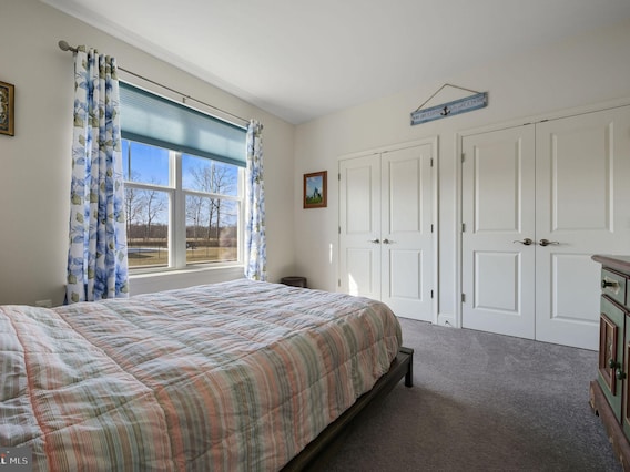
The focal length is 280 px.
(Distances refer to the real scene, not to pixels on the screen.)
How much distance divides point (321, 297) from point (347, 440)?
765 mm

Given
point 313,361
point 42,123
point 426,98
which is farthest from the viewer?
point 426,98

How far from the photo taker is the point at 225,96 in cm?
347

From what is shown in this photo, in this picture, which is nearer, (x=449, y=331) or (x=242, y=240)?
(x=449, y=331)

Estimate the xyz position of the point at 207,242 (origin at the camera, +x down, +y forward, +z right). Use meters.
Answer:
(0.07, 3.44, -1.32)

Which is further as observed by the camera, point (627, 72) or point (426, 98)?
point (426, 98)

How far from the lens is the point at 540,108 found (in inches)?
107

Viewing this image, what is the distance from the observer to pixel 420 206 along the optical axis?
134 inches

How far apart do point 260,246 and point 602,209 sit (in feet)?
11.3

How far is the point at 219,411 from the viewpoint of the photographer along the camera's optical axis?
0.79 meters

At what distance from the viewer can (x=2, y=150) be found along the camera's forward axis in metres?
1.96

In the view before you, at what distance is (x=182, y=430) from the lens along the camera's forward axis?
0.71 m

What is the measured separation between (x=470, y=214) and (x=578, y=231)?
86 centimetres

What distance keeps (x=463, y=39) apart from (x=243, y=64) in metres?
2.14

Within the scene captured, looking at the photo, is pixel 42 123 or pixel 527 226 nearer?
pixel 42 123

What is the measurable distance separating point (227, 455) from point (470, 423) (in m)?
1.40

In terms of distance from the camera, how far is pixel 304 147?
442 centimetres

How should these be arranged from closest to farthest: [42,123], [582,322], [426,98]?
[42,123]
[582,322]
[426,98]

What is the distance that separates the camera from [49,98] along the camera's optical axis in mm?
2158

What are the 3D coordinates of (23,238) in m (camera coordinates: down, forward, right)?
(0.02, 2.05, -2.15)

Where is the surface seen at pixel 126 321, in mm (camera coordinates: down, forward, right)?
(398, 1295, -873)

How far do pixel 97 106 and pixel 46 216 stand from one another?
96 centimetres

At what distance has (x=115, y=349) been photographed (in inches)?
38.6
